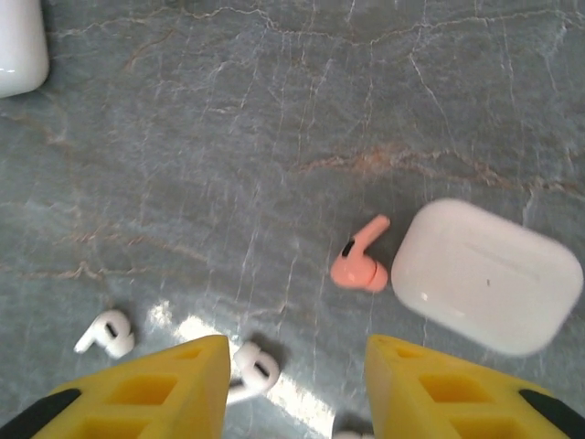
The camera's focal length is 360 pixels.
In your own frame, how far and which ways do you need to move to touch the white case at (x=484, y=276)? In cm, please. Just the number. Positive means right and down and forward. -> (6.5, 0.0, 3.3)
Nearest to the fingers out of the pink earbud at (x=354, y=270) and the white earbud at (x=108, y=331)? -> pink earbud
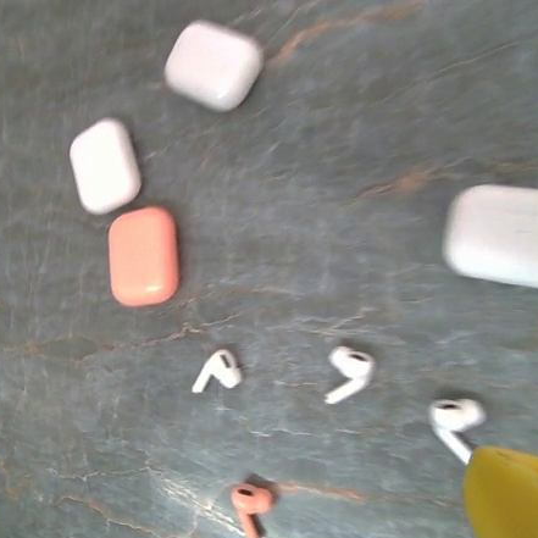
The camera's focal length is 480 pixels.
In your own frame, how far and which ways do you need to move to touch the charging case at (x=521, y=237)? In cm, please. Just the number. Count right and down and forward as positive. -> (13.3, 0.0, 13.3)
